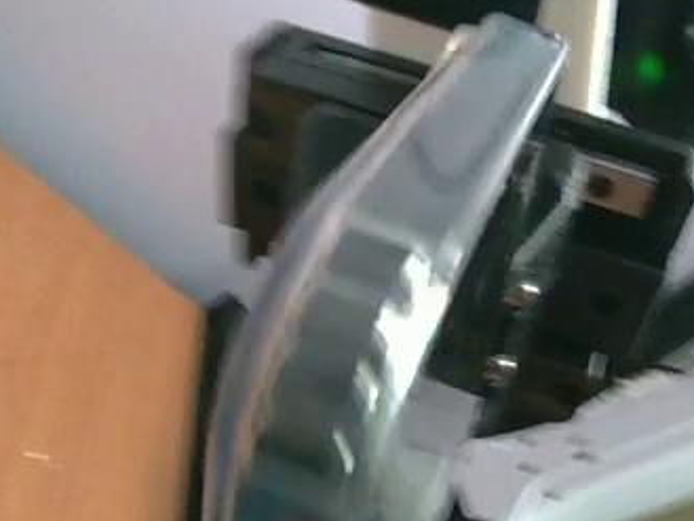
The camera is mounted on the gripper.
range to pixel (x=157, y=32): 23.7 in
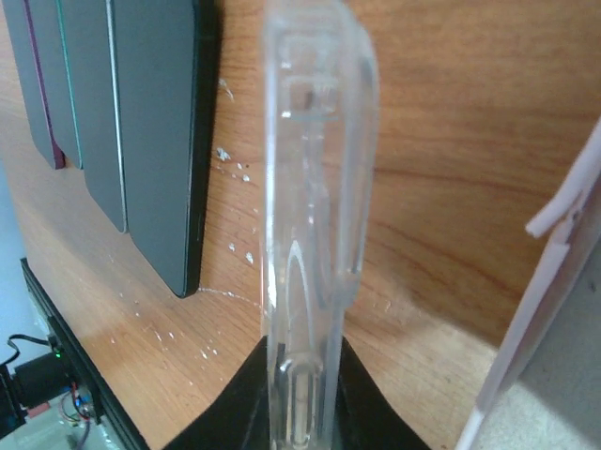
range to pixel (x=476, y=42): 2.9 in
